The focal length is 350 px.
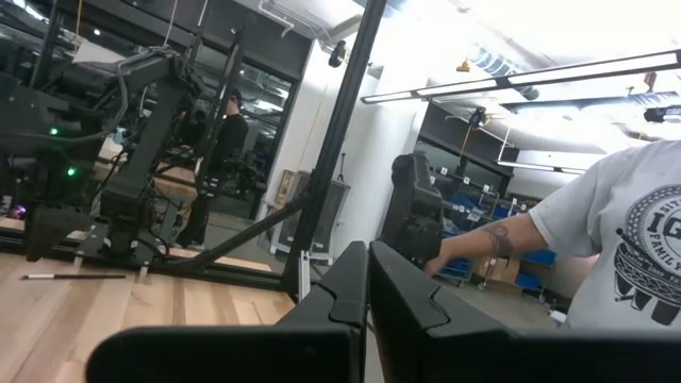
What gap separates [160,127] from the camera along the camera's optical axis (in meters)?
0.671

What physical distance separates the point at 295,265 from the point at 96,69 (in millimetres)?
521

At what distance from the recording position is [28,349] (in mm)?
386

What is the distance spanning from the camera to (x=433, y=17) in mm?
3229

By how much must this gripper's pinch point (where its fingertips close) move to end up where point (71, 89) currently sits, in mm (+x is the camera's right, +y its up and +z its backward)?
(-372, 160, -345)

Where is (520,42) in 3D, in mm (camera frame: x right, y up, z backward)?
(1610, 1389, -3094)

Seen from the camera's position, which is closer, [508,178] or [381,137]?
[381,137]

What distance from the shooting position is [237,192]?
7.532 feet

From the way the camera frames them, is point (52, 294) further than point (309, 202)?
No

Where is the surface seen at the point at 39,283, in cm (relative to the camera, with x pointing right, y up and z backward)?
(-46.3, -13.5, -52.0)

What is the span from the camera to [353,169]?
421.9cm

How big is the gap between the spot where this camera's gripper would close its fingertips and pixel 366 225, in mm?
4127

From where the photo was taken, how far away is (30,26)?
3440mm

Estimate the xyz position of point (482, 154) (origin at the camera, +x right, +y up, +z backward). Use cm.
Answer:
(203.6, 59.1, -501.9)

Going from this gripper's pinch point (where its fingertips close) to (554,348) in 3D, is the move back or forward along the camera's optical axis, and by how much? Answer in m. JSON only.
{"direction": "back", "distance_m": 0.073}

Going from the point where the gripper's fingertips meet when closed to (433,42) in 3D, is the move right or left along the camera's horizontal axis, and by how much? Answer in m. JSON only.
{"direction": "right", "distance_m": 0.916}

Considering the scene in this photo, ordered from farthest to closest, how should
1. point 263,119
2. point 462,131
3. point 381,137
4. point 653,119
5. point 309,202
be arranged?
point 462,131 > point 263,119 > point 381,137 > point 653,119 > point 309,202

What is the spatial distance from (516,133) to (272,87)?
342.9 centimetres

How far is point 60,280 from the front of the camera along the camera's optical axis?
547 mm

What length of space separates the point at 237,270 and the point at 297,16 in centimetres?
387.2

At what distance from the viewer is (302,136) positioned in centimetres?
448.9

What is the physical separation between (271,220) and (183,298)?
22.6 cm

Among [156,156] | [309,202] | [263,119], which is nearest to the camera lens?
[156,156]

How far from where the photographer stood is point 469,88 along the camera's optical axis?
2894mm

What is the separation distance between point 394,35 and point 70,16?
3373mm

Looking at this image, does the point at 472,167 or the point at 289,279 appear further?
the point at 472,167

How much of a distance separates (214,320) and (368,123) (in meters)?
3.845
